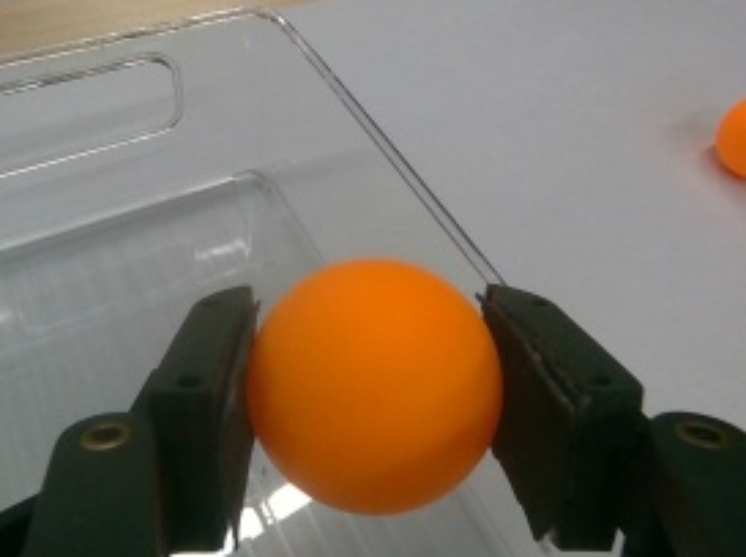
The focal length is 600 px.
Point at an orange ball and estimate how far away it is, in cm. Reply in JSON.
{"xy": [373, 367], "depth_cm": 7.0}
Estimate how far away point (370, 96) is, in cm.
30.1
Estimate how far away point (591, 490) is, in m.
0.070
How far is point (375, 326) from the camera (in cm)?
7.1
